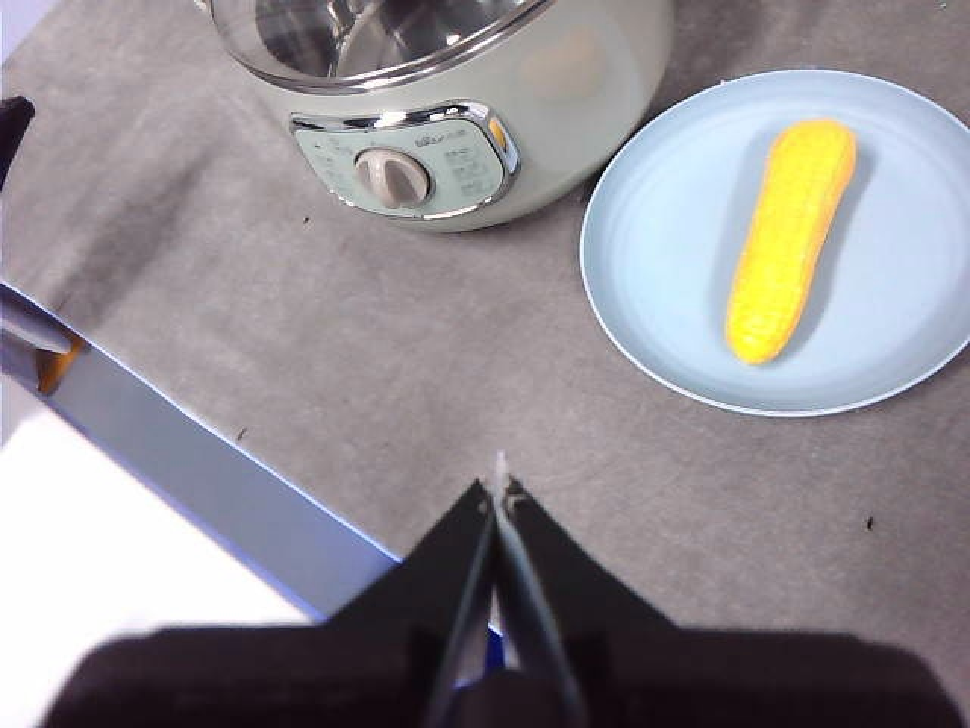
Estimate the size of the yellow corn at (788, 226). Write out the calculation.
Real size ≈ 13.0 cm
Edge pixels: (740, 358), (827, 120)
Size in the image = sqrt((827 - 740)^2 + (358 - 120)^2) = 253 px
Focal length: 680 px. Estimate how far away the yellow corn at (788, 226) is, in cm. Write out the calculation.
Distance from the camera = focal length * real size / size in the image = 680 * 13.0 / 253 = 34.9 cm
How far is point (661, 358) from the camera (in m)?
0.354
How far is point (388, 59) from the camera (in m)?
0.453
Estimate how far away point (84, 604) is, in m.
0.422
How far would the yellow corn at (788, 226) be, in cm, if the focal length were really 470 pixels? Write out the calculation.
Distance from the camera = focal length * real size / size in the image = 470 * 13.0 / 253 = 24.2 cm
